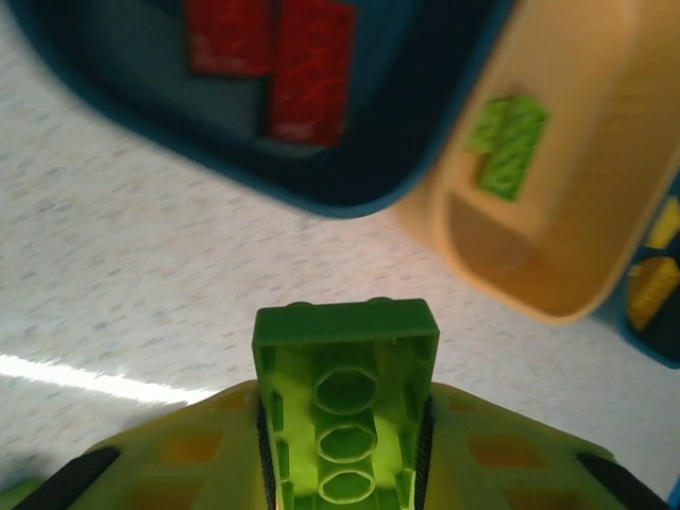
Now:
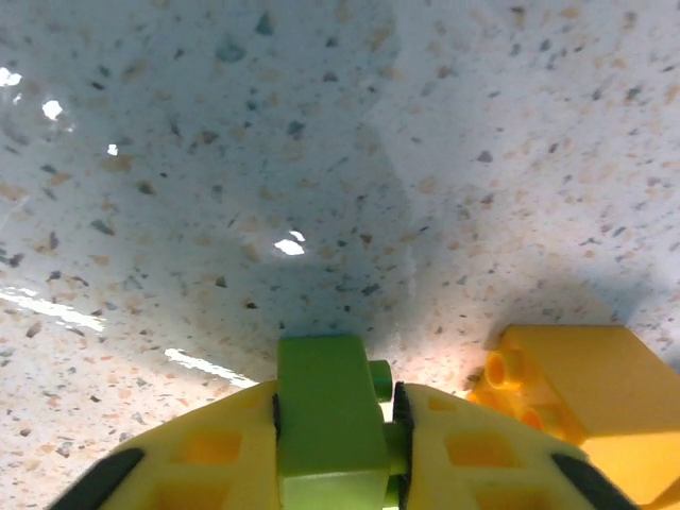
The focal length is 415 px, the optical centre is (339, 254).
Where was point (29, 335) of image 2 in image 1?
out of view
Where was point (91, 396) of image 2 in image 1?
out of view
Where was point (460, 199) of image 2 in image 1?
[53, 410]
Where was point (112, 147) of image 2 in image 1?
out of view
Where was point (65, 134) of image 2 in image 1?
out of view
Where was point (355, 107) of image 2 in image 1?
out of view
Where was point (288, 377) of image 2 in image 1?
moved
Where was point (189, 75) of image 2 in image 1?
out of view
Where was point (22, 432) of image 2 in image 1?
out of view
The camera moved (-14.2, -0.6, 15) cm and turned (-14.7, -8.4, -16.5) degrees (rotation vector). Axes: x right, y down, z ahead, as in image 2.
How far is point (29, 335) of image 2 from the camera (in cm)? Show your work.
Same point in image 1: out of view, so can't triangulate
Depth by eye ≈ 8.0 cm
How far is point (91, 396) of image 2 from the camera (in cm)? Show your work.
Same point in image 1: out of view, so can't triangulate
Depth by eye ≈ 9.2 cm
